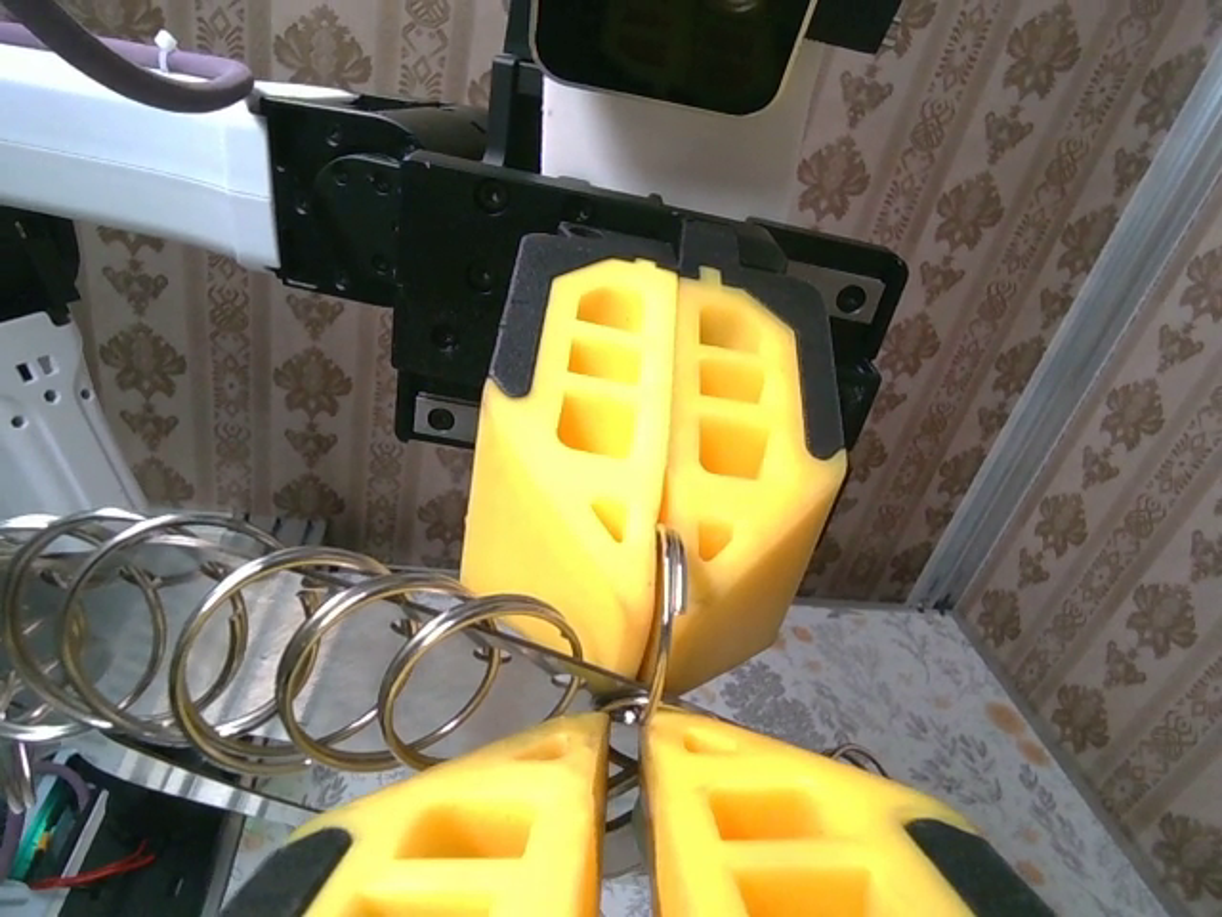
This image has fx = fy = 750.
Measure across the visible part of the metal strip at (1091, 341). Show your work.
Actual size ≈ 5.5 cm
Edge pixels: (1062, 325), (1110, 352)
Size in pixels = √((1110 − 1062)² + (352 − 325)²) = 55 px
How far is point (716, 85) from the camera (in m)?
0.13
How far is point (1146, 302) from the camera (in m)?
0.72
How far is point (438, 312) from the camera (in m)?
0.15
